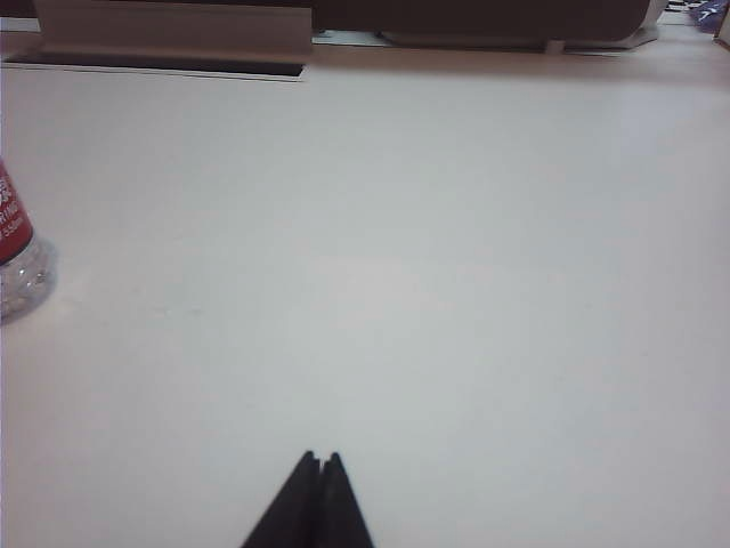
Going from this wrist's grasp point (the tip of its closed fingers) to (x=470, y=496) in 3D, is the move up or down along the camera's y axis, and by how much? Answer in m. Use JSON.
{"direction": "down", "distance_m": 0.056}

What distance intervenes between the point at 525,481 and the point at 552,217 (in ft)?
0.74

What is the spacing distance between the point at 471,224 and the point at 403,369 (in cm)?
15.2

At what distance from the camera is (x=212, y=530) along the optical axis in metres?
0.20

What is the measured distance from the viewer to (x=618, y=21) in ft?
2.28

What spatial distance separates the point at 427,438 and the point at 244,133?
367 mm

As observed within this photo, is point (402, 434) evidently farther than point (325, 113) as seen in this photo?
No

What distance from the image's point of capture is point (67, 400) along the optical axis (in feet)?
0.82

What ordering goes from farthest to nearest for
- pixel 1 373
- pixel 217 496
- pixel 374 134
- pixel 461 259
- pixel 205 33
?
pixel 205 33
pixel 374 134
pixel 461 259
pixel 1 373
pixel 217 496

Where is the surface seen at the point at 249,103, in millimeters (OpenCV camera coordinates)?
(-132, -182, 559)

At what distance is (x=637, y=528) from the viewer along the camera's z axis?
20.9 centimetres

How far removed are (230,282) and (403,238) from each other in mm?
122

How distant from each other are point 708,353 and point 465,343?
5.23 inches

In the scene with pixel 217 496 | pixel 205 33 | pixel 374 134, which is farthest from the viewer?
pixel 205 33

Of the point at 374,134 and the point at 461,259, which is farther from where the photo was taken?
the point at 374,134

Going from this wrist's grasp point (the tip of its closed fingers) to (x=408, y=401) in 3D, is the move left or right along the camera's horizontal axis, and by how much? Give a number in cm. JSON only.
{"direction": "right", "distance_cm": 2.7}

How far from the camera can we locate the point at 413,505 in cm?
21.4

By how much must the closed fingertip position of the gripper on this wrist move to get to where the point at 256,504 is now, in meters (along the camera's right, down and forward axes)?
(-0.038, 0.057, 0.117)

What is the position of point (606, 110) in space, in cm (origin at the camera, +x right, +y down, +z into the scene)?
(25.6, -17.7, 56.9)

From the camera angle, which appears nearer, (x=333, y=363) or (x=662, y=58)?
(x=333, y=363)

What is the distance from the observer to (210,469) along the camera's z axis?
0.22 metres

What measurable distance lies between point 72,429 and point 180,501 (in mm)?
67

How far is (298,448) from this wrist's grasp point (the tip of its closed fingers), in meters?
0.15

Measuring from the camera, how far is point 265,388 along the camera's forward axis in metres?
0.26

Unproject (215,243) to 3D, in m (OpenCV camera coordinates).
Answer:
(-0.107, -0.020, 0.355)

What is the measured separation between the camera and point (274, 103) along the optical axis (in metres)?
0.56

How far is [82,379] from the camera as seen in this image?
261 mm
